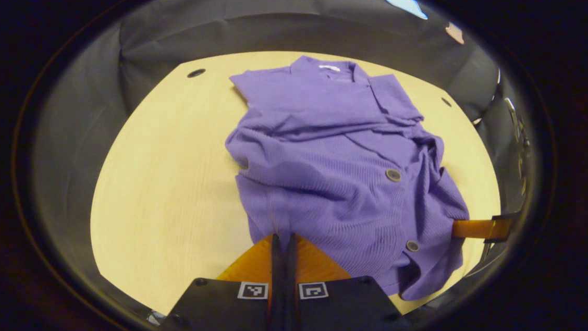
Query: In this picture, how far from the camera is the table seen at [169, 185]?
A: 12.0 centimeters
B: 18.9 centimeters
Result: B
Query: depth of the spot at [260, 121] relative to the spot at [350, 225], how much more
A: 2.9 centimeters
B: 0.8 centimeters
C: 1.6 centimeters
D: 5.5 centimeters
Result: D
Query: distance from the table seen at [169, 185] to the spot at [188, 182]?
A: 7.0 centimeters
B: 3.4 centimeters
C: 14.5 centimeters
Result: B
